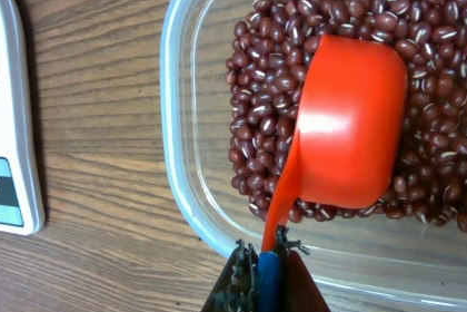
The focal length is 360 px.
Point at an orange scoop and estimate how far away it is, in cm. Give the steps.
Location: (337, 172)
Edges: (292, 138), (392, 167)
Size in the image = √((392 - 292)² + (167 - 138)²) = 104 px
Actual size ≈ 3.5 cm
Distance = focal length · actual size / size in the image = 360 · 3.5 / 104 = 12.1 cm
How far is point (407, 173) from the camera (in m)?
0.131
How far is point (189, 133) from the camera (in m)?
0.220
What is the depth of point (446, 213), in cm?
12.9
